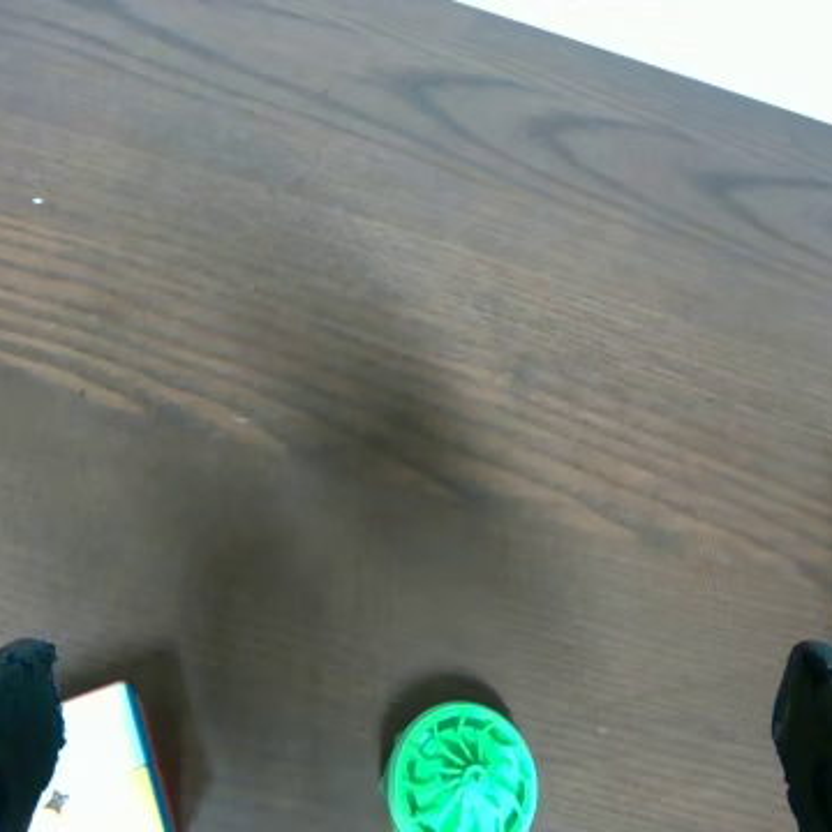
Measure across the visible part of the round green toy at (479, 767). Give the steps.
Actual span ≈ 5.1 cm
Endpoints: (389, 767), (535, 767)
Span in the image = 535 - 389 = 146 px
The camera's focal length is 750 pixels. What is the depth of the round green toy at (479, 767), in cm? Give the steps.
Depth = focal length · actual span / span in the image = 750 · 5.1 / 146 = 26.2 cm
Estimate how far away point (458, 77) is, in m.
0.462
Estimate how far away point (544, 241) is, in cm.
41.2
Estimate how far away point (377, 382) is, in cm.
34.8
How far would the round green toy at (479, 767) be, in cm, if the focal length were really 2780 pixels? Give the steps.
Depth = focal length · actual span / span in the image = 2780 · 5.1 / 146 = 97.1 cm
